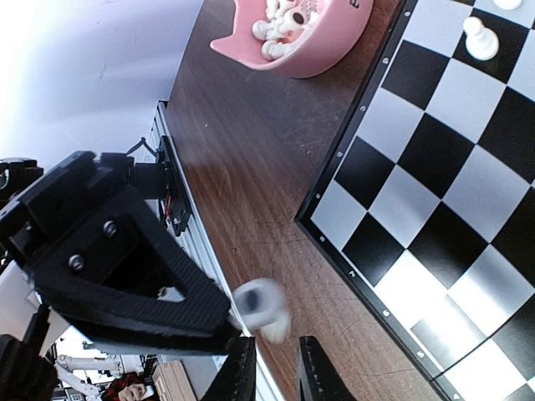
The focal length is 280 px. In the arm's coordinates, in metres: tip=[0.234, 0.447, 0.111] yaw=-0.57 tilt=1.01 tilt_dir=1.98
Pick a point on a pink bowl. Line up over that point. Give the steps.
Pink bowl: pixel (323, 43)
Spot straight below the gripper: (392, 301)
Error right in the image ≈ -0.027 m
Error up in the image ≈ 0.159 m
Image right, in the arm's axes = (cos(yaw), sin(yaw)) = (cos(-0.57), sin(-0.57)) = (0.842, -0.540)
Image up, in the arm's axes = (-sin(yaw), cos(yaw)) = (0.540, 0.842)
Move = error right × image right + error up × image up = -0.027 × (0.842, -0.540) + 0.159 × (0.540, 0.842) = (0.063, 0.148) m
Goal = tip + move = (0.234, 0.447) + (0.063, 0.148) = (0.297, 0.595) m
Distance to move = √(0.063² + 0.148²) = 0.161 m
Lined up to begin with (within 0.02 m)? 0.161 ≥ 0.02, so no
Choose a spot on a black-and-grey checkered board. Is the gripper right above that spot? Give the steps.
Black-and-grey checkered board: pixel (419, 209)
Spot straight below the gripper: (392, 301)
Error right in the image ≈ 0.017 m
Error up in the image ≈ 0.050 m
Image right, in the arm's axes = (cos(yaw), sin(yaw)) = (cos(-0.57), sin(-0.57)) = (0.842, -0.540)
Image up, in the arm's axes = (-sin(yaw), cos(yaw)) = (0.540, 0.842)
Move = error right × image right + error up × image up = 0.017 × (0.842, -0.540) + 0.050 × (0.540, 0.842) = (0.041, 0.033) m
Goal = tip + move = (0.234, 0.447) + (0.041, 0.033) = (0.275, 0.480) m
Distance to move = √(0.041² + 0.033²) = 0.053 m
Lined up (within 0.02 m)? 0.053 ≥ 0.02, so no
